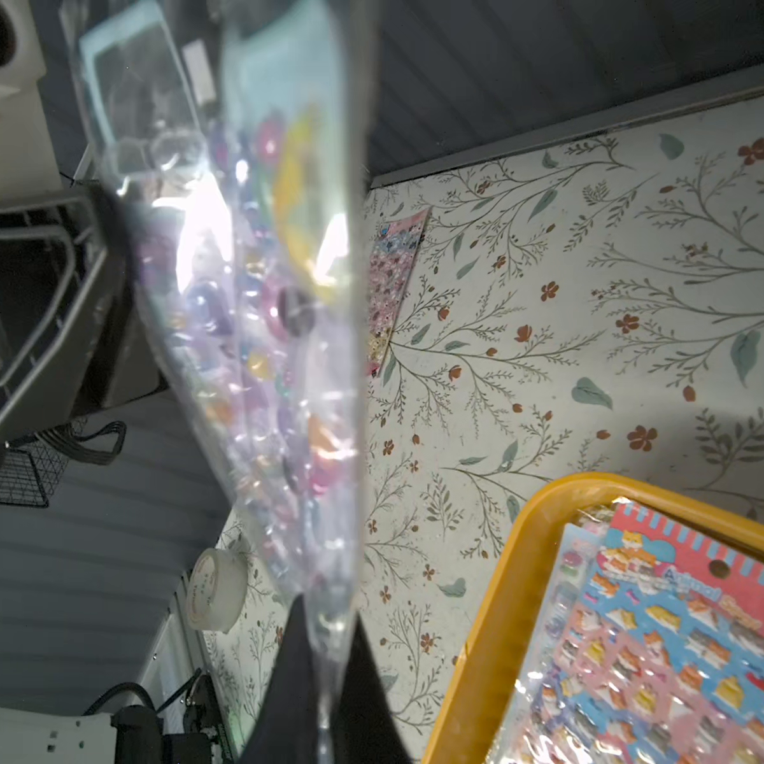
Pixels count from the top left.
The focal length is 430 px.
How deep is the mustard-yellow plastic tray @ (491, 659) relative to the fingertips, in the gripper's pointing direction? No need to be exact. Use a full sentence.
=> The axial distance from the jaws to the mustard-yellow plastic tray @ (491, 659) is 10 centimeters.
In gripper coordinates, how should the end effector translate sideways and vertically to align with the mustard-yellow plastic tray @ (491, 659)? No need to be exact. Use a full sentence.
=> To center the mustard-yellow plastic tray @ (491, 659) on the tool axis, the gripper moves 10 centimeters to the right and 17 centimeters down.
